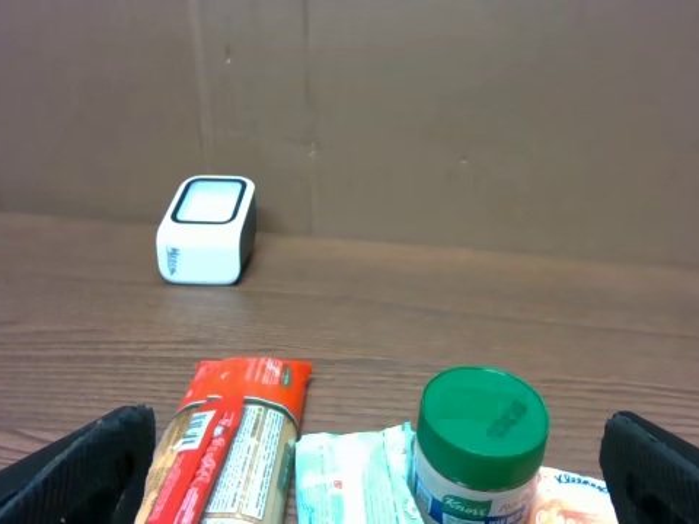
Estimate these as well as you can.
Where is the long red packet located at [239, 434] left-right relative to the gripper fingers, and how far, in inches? From here, 3.3 in to the left.
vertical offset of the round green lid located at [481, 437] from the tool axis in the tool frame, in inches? Shift 3.9 in down.
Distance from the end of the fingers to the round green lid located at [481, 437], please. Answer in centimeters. Approximately 14.7 cm.
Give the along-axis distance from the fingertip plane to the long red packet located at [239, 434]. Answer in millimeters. Around 139 mm forward.
